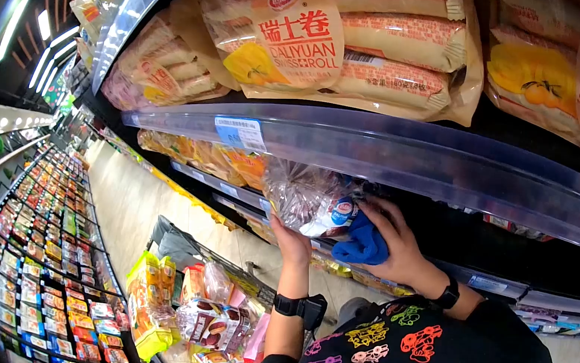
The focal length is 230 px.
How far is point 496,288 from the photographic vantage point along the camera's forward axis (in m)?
0.249

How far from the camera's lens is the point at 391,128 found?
13.2 cm

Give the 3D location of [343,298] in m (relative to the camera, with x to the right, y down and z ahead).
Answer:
(0.320, 0.728, 1.278)

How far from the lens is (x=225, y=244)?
73.14 inches

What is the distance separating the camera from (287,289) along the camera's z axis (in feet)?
1.184

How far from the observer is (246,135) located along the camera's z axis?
22.6 cm

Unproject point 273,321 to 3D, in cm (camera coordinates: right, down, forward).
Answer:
(-3.5, 25.1, 35.8)

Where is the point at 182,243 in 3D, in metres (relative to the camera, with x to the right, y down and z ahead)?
(-0.509, 0.281, 0.964)

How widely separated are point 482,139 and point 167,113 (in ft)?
1.332

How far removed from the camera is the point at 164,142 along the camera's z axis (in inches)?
22.72

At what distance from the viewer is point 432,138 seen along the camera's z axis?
4.48 inches

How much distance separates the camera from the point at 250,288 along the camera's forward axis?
914 millimetres

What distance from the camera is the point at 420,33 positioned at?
82 millimetres
